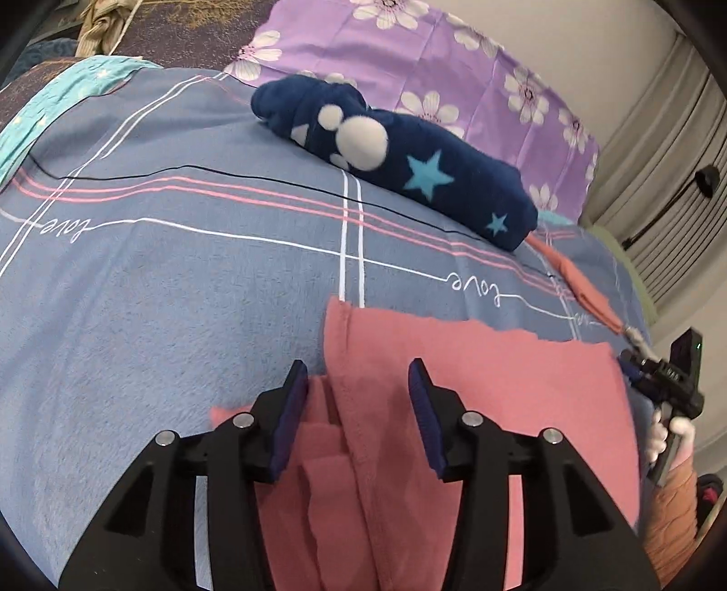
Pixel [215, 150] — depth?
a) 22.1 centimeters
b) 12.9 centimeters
a
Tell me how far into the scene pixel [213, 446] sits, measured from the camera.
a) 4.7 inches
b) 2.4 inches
b
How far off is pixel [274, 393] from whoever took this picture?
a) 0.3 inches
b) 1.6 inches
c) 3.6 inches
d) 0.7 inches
c
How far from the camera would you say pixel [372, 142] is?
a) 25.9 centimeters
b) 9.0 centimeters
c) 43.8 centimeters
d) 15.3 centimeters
a
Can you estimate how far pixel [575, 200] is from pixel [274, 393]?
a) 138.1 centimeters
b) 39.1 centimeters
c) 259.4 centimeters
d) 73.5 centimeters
a
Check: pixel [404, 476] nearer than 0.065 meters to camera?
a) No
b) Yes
a
